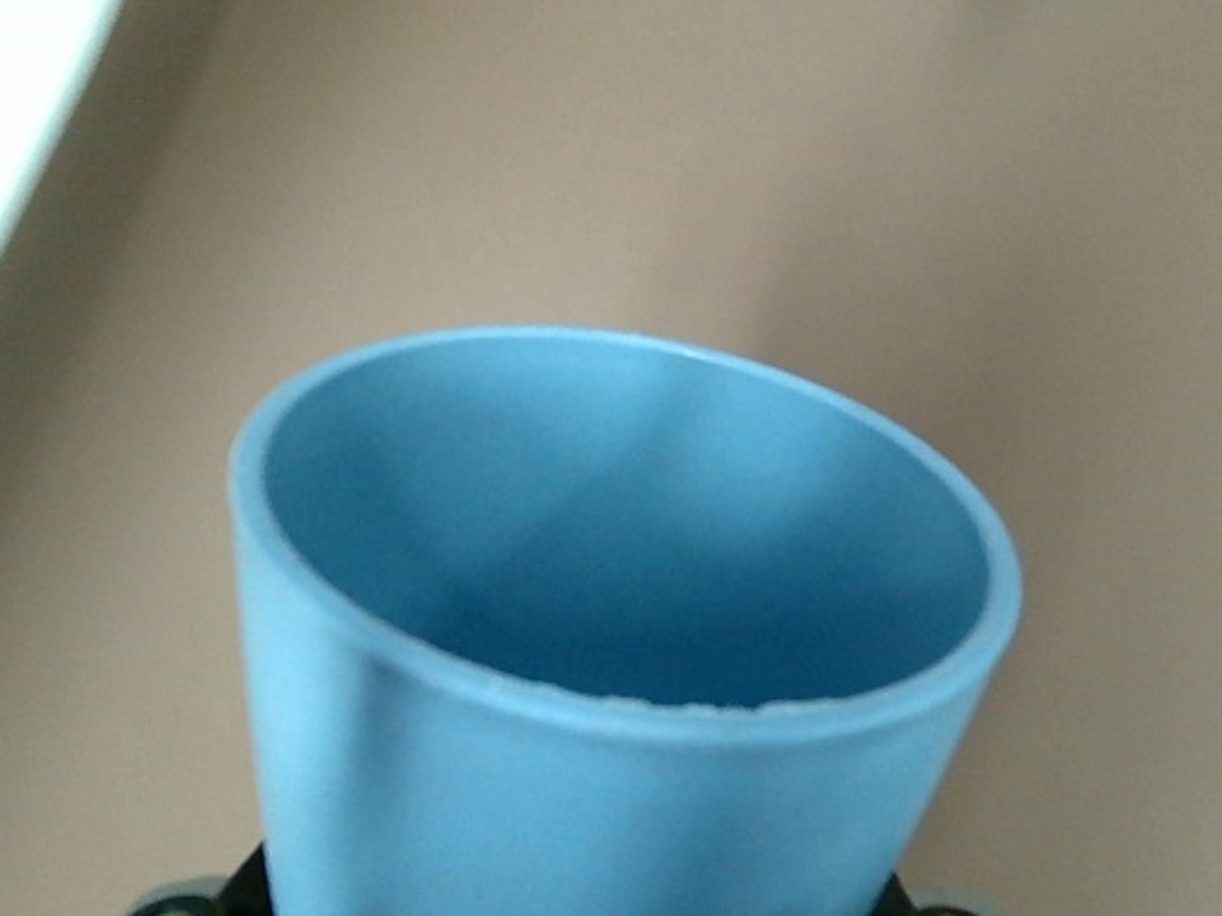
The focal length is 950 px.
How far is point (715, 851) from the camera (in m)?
0.112
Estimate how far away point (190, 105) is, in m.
0.456
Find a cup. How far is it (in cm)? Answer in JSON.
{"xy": [618, 666], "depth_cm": 20.8}
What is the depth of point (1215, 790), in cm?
45.6
